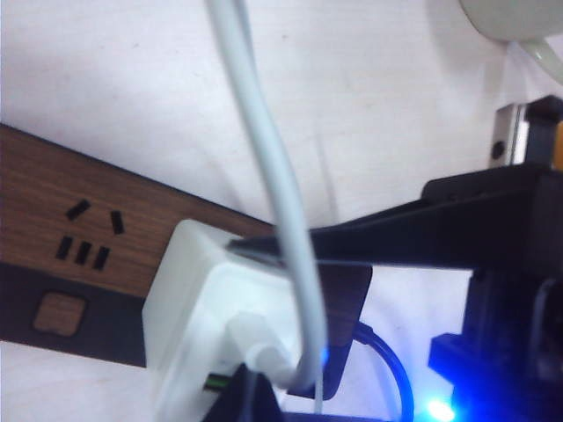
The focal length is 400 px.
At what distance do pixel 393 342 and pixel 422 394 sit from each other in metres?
0.041

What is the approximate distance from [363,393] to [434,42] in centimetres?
20.2

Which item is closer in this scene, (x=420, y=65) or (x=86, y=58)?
(x=86, y=58)

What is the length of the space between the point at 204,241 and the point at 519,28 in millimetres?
227

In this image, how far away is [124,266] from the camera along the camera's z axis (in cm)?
14.4

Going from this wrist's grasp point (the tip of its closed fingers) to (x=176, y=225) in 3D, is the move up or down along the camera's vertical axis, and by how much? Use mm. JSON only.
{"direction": "up", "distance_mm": 33}

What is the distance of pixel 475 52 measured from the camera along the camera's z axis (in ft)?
0.779

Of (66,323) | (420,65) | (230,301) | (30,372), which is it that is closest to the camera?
(230,301)

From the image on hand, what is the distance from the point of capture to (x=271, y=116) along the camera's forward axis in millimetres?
190

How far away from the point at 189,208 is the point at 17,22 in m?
0.098

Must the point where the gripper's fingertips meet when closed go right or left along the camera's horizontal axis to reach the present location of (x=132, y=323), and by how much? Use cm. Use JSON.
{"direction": "left", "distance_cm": 4.8}

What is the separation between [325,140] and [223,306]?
12.8 cm

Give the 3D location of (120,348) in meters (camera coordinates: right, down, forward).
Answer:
(-0.061, 0.050, 0.146)

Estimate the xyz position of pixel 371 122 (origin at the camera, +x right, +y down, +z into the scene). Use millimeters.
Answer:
(44, -48, 215)

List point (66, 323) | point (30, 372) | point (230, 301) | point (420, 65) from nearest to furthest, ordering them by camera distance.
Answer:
point (230, 301), point (66, 323), point (30, 372), point (420, 65)

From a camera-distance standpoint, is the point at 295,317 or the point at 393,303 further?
the point at 393,303

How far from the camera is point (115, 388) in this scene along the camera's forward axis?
17.4cm

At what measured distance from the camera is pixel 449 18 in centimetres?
22.8

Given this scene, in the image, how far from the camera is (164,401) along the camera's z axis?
94 millimetres

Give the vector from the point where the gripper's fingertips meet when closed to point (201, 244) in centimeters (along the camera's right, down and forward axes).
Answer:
(-1.6, -2.8, 2.2)

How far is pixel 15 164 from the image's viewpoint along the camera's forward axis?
0.424ft

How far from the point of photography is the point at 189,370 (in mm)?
96

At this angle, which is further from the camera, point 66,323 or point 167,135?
point 167,135

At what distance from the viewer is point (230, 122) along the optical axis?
186 mm

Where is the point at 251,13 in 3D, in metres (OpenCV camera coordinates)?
(-0.018, -0.092, 0.186)

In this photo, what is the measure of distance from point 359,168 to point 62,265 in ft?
0.475

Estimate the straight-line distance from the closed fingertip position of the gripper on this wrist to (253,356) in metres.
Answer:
0.010
